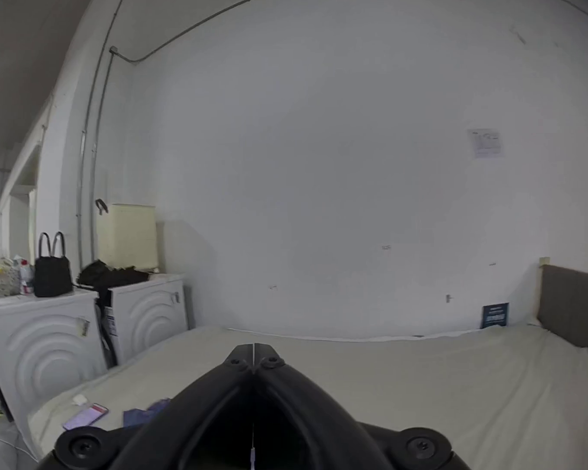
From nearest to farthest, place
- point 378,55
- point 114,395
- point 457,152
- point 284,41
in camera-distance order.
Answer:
1. point 114,395
2. point 457,152
3. point 378,55
4. point 284,41

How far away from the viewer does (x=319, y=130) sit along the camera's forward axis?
1328 millimetres

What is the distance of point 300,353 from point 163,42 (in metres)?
2.945

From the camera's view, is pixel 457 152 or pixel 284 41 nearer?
pixel 457 152

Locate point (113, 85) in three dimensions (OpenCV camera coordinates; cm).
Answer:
(-169.6, -152.6, 166.4)

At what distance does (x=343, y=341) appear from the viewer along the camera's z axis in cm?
113.7

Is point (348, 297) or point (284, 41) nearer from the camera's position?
point (348, 297)

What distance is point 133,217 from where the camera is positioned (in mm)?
1349

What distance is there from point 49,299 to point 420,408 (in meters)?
1.404

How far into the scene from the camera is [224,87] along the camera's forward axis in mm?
1532

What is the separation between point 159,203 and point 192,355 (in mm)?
1250

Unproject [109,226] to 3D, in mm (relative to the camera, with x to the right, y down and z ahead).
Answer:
(-1124, -61, 1210)

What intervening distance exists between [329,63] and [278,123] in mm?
527

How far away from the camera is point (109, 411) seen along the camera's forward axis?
0.481 m

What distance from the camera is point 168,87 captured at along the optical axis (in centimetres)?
172.0

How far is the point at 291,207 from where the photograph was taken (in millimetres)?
1379

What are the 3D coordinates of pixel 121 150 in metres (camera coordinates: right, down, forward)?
(-1.596, -0.833, 1.832)

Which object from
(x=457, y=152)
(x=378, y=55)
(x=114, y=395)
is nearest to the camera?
(x=114, y=395)

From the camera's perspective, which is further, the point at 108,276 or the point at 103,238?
the point at 103,238

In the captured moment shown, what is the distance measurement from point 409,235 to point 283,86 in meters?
1.154

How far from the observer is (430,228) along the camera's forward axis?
1.152 metres

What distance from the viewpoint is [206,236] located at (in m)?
1.557

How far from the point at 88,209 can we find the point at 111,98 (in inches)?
44.97
